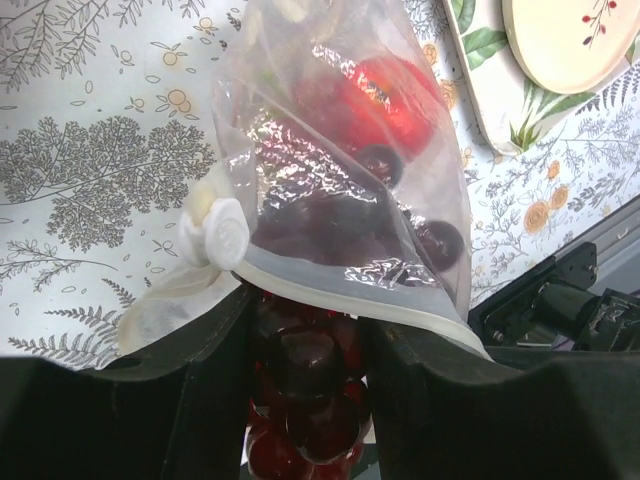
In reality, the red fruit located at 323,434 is 21 mm wide.
